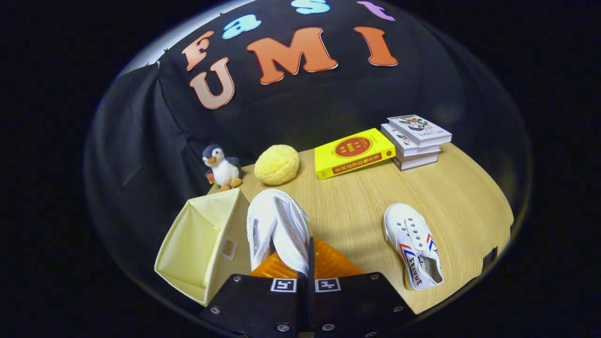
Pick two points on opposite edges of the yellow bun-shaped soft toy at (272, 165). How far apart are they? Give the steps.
Physical size ≈ 14.8 cm
Opposite edges: (255, 165), (298, 165)
Apparent size = 298 − 255 = 43 px
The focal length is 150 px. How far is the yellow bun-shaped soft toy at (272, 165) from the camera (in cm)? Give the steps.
Distance from the camera = focal length × physical size / apparent size = 150 × 14.8 / 43 = 51.6 cm
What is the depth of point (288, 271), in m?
0.084
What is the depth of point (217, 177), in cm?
59.8
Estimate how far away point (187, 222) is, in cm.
29.8
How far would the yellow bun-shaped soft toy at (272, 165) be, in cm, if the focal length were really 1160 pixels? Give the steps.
Distance from the camera = focal length × physical size / apparent size = 1160 × 14.8 / 43 = 399.3 cm
